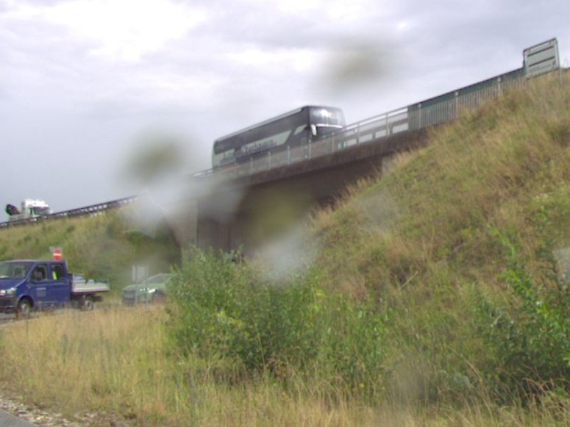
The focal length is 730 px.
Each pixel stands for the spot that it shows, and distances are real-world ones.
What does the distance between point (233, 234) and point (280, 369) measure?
4140 cm

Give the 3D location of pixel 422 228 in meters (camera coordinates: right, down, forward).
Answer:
(2.73, 0.28, 14.26)

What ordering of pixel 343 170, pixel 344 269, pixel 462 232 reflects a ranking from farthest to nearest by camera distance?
1. pixel 343 170
2. pixel 344 269
3. pixel 462 232

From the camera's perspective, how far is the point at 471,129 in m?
19.8

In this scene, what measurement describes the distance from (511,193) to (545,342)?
618 cm

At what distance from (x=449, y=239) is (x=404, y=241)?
5.03 ft

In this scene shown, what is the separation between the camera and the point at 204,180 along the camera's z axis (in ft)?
155

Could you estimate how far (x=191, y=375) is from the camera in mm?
9301

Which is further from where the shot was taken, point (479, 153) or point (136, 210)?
point (136, 210)

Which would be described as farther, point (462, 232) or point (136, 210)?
point (136, 210)

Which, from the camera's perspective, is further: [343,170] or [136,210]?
[136,210]

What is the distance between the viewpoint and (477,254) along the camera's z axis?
11.7 metres

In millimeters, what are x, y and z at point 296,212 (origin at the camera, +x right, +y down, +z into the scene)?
(790, -5, 47979)

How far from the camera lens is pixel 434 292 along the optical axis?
1110 centimetres

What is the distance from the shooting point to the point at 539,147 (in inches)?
551

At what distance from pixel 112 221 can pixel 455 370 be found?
4900cm

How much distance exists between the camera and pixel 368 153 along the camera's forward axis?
30.3 metres

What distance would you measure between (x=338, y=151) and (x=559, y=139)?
18.9 m

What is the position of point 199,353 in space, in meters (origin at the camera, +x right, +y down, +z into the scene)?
(-1.06, 1.71, 9.21)

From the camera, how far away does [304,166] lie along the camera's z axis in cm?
3544

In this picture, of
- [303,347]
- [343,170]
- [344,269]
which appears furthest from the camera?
[343,170]

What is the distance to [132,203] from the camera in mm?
59260

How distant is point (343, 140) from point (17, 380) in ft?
83.5
